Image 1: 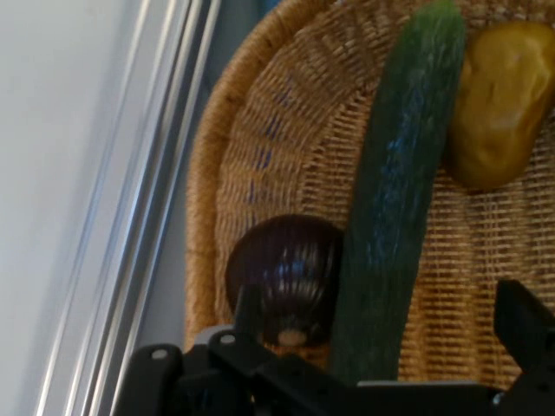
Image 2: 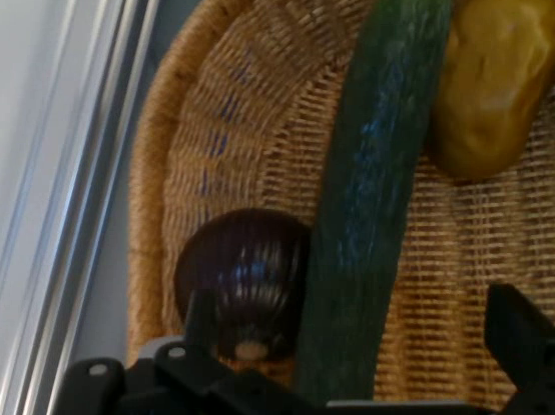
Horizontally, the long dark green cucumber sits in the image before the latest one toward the right.
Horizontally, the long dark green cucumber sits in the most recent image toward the right.
